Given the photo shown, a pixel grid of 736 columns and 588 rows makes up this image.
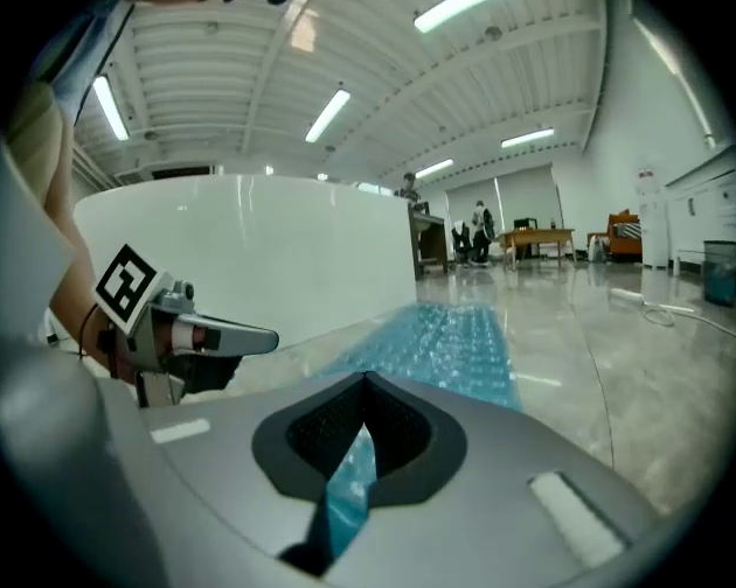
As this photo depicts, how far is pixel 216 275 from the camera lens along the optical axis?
0.410 meters

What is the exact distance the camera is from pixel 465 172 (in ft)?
14.407

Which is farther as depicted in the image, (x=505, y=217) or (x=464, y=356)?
(x=505, y=217)

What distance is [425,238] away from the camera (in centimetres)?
244.3

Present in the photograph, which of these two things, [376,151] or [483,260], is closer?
[483,260]

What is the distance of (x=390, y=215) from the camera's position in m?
0.833

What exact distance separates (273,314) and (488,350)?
0.621 meters

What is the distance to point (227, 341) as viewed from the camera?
13.9 centimetres

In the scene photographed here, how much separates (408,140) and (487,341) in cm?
452.5

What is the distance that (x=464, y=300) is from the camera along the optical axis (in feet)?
2.847

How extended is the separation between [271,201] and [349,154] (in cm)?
433.7

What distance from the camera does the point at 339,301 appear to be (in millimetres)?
670

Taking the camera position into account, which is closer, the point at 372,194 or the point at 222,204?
the point at 222,204

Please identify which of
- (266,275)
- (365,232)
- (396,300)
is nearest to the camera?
(266,275)

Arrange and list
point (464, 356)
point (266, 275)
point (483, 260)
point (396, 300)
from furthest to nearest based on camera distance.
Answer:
point (483, 260) → point (396, 300) → point (266, 275) → point (464, 356)

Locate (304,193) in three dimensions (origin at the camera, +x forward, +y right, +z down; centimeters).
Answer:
(55.4, -22.6, -36.0)

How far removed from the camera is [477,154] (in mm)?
3450

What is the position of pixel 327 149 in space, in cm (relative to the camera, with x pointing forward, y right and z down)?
(318.9, -88.6, -319.9)

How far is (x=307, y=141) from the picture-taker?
289.0 cm

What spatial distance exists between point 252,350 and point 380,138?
14.697 ft

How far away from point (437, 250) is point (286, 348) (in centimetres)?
234.8

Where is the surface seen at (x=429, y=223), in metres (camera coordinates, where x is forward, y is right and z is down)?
(2.102, 0.789, -0.904)

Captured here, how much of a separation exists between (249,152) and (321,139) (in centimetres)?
164.2
